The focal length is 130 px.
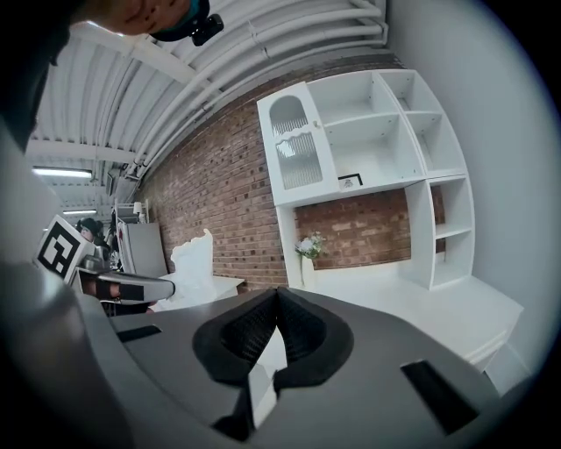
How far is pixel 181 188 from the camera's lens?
137.0cm

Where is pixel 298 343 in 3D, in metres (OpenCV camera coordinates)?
(0.013, 0.084, 0.072)

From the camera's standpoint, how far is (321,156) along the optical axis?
1.668 ft

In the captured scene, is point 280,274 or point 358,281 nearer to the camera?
point 358,281

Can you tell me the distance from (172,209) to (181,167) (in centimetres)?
55.7

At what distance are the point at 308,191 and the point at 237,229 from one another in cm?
73.9

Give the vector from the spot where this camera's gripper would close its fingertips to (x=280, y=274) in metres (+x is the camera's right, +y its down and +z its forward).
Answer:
(0.016, 0.340, 0.848)

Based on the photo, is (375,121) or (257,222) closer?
(375,121)

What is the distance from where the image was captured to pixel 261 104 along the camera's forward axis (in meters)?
0.592

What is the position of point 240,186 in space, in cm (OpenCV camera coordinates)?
(-31.9, -28.9, 103.7)

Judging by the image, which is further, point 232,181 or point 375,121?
point 232,181

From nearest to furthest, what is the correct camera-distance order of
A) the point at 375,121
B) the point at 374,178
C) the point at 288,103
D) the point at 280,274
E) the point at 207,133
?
1. the point at 375,121
2. the point at 288,103
3. the point at 374,178
4. the point at 280,274
5. the point at 207,133

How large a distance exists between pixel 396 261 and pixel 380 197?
392 mm

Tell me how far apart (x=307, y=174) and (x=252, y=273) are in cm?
88.4

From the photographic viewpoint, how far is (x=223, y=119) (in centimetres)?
108.0

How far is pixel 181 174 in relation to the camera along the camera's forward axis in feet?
4.454

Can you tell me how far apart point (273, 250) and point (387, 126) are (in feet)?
3.399

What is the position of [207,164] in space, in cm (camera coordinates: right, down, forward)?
(-72.8, -57.6, 117.5)

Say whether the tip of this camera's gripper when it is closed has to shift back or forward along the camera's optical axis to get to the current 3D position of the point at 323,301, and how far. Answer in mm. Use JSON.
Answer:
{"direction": "back", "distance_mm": 27}

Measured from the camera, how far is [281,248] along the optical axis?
0.940 meters

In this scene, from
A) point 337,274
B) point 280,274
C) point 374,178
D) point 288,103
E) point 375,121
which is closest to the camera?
point 375,121

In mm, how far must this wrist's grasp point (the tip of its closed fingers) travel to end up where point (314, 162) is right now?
539

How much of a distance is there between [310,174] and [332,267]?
1.981 ft

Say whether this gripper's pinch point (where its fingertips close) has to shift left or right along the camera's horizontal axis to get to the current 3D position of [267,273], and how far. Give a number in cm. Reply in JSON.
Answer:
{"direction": "left", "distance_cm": 8.7}

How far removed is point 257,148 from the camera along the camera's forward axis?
3.157 feet

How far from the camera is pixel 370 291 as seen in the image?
53.8cm

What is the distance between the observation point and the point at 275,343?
368 millimetres
